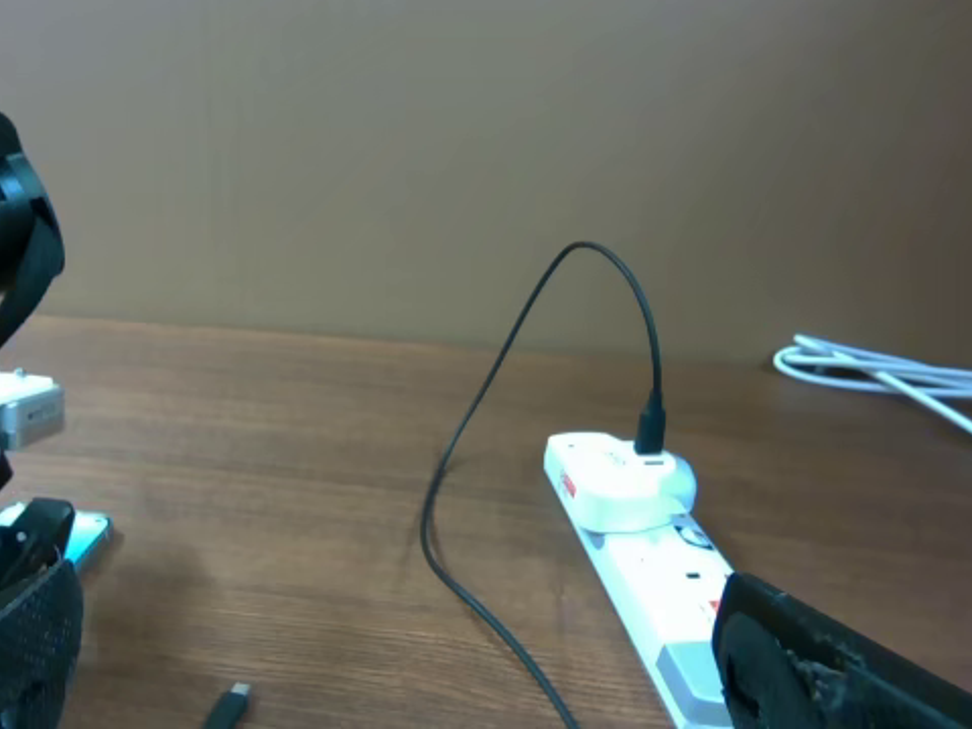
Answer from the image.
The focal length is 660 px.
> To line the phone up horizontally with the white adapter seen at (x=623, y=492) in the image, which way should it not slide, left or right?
left
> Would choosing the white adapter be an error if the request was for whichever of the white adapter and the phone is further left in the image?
yes
